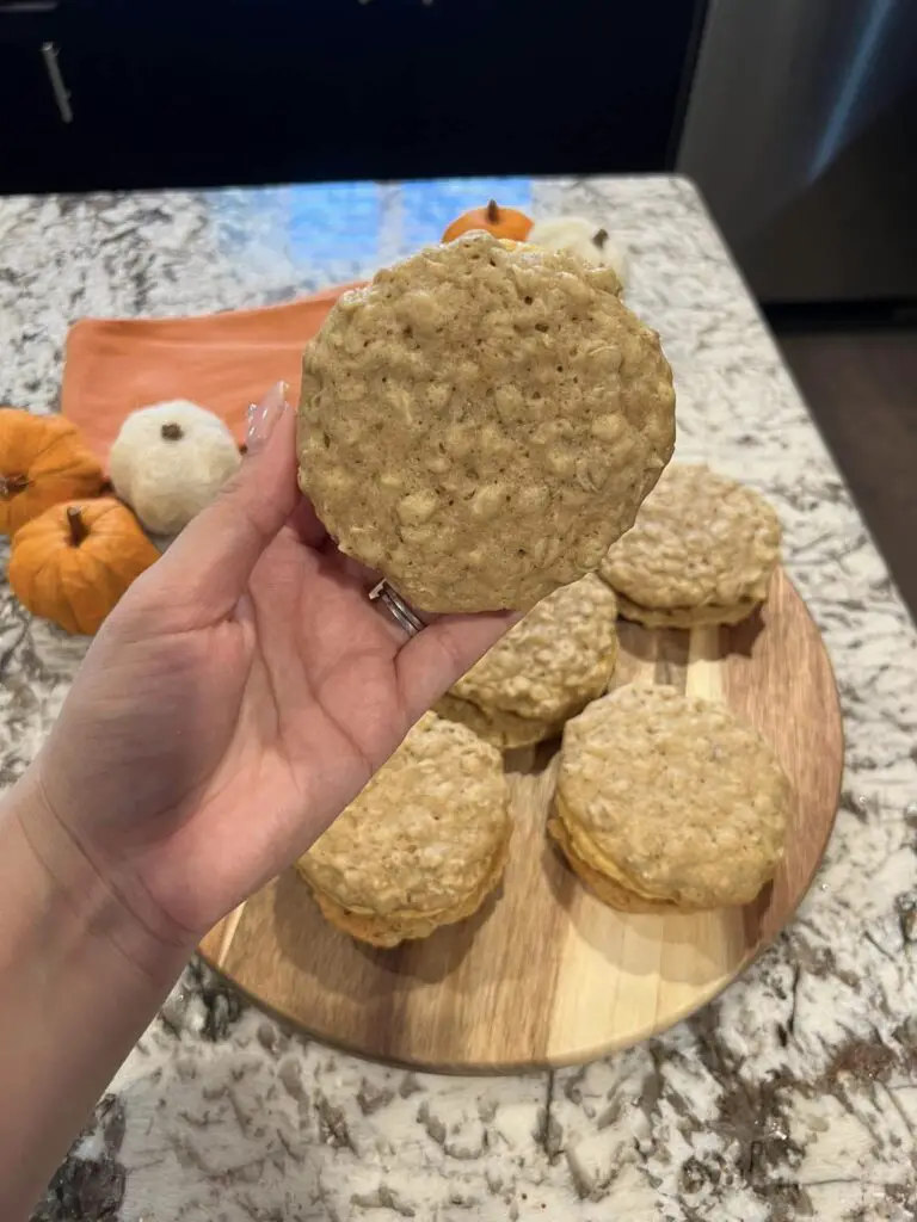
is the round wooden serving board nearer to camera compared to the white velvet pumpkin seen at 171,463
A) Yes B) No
A)

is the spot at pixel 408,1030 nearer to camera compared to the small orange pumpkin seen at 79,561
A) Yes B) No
A)

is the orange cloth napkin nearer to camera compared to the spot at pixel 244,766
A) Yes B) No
B)

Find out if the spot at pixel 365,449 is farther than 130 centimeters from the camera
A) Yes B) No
B)

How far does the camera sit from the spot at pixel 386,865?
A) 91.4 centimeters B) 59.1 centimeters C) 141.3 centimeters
B)

